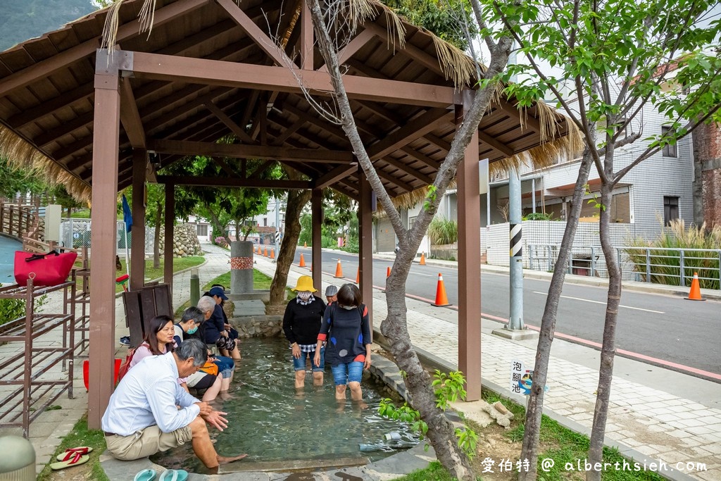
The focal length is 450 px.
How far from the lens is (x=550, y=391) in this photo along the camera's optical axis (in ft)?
17.3

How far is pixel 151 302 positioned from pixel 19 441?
3.44 meters

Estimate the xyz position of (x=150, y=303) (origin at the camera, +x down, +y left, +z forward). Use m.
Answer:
(0.87, 2.87, 6.15)

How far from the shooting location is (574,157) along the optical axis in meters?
5.68

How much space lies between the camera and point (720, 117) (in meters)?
3.06

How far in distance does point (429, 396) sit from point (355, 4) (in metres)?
3.51

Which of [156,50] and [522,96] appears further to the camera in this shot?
[156,50]

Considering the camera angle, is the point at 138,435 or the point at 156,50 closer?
the point at 138,435

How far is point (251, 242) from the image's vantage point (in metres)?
13.5

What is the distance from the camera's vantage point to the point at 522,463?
10.2 feet

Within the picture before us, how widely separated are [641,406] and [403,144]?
4336 millimetres

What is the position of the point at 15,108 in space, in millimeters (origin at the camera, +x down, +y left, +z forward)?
(-1350, 3533, 4617)

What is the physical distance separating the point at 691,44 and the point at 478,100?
5.46 feet

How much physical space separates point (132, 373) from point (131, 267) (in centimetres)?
417

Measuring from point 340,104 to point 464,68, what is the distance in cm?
240

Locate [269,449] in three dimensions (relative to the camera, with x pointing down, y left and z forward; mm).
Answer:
(1866, 814, 4020)

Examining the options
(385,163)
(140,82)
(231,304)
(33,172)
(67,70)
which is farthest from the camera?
(231,304)

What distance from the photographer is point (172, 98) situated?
20.4 ft

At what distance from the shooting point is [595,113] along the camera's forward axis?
115 inches

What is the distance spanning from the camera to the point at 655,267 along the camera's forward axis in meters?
15.7

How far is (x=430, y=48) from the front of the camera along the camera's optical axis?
15.7 ft

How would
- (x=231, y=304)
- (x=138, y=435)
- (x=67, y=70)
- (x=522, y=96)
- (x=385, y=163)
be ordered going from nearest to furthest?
(x=522, y=96) → (x=138, y=435) → (x=67, y=70) → (x=385, y=163) → (x=231, y=304)

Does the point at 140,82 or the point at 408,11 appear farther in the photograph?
the point at 408,11
